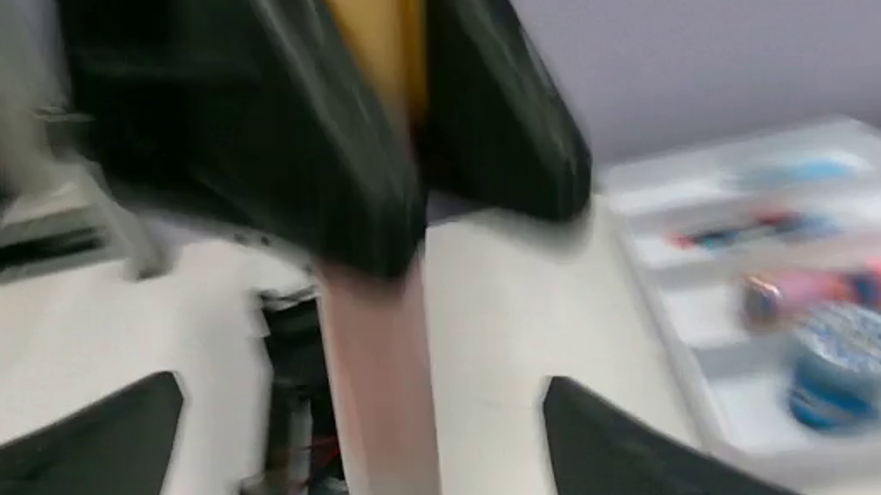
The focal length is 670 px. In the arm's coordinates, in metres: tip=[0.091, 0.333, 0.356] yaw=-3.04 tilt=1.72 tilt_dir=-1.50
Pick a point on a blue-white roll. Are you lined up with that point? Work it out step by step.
Blue-white roll: pixel (853, 356)
Going straight down, the gripper lands at: (357, 390)
Error right in the image ≈ 0.262 m
Error up in the image ≈ 0.204 m
Image right, in the arm's axes = (cos(yaw), sin(yaw)) = (cos(-3.04), sin(-3.04)) = (-0.995, -0.101)
Image up, in the arm's axes = (-sin(yaw), cos(yaw)) = (0.101, -0.995)
Move = error right * image right + error up * image up = 0.262 * (-0.995, -0.101) + 0.204 * (0.101, -0.995) = (-0.240, -0.229) m
Target = tip + move = (0.091, 0.333) + (-0.240, -0.229) = (-0.149, 0.104) m
Length of the move = sqrt((-0.240)^2 + (-0.229)^2) = 0.332 m
Lined up (within 0.02 m)? 0.332 >= 0.02, so no
